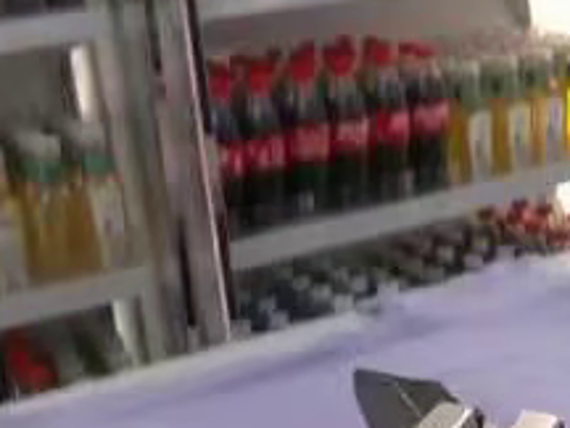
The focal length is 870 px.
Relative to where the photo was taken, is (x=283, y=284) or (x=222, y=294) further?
(x=283, y=284)

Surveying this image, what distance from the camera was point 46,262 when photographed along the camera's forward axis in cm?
117.2

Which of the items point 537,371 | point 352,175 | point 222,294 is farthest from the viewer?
point 352,175

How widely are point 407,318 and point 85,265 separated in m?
0.586

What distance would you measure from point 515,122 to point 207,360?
94.6cm

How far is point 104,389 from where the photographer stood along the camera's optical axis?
2.121ft

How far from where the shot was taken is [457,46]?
1663 mm

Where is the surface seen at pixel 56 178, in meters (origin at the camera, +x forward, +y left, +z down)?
(1.164, 0.314, -0.048)

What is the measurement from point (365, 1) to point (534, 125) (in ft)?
1.390

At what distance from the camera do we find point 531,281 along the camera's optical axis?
804 mm

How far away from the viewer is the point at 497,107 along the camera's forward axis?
147.5 cm

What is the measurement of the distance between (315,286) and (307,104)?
0.314 m

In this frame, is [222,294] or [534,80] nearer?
[222,294]

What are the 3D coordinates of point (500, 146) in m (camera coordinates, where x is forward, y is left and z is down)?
(1.492, -0.339, -0.111)

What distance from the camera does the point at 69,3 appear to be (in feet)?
3.884

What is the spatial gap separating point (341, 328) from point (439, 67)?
2.611 feet

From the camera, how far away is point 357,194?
138.0cm

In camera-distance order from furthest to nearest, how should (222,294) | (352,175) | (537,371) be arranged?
(352,175) → (222,294) → (537,371)

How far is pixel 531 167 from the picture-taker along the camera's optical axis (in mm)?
1513

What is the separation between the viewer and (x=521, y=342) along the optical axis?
68.1 cm

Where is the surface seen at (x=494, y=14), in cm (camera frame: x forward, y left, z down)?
(189.0, -42.3, -41.4)

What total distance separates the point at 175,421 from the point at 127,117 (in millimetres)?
671
